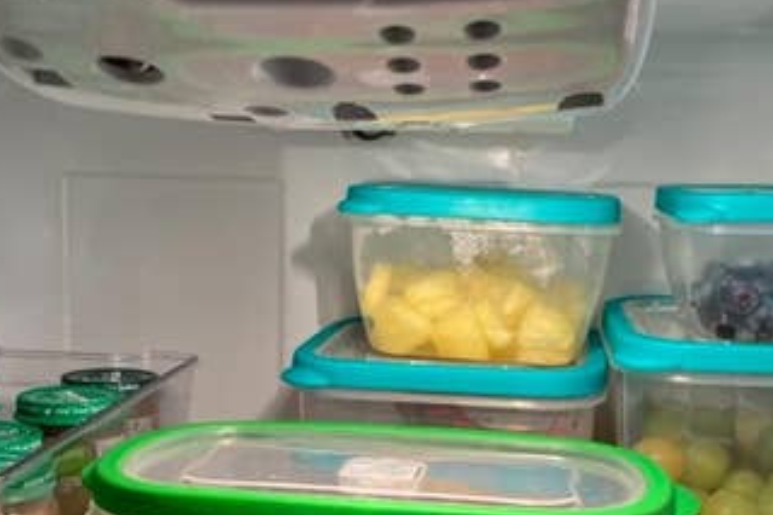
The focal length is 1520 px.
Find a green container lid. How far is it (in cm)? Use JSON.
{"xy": [394, 489], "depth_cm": 55.9}
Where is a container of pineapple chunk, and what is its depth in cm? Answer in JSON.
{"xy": [479, 269], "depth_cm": 71.7}
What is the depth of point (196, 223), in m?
0.818
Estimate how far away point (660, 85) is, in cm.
78.2
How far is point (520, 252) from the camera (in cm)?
71.1
